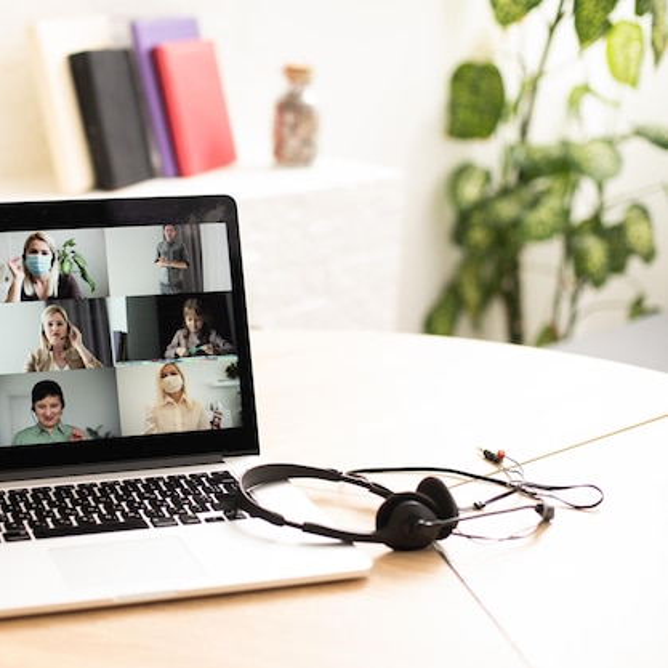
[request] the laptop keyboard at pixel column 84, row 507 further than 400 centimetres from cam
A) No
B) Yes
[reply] A
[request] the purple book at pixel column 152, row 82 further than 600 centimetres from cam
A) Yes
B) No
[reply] B
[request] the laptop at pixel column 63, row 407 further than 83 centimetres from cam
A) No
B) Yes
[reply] B
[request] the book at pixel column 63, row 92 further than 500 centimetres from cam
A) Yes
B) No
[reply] B
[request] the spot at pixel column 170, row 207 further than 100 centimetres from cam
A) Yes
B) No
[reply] A
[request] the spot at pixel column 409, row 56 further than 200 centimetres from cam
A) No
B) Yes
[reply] B
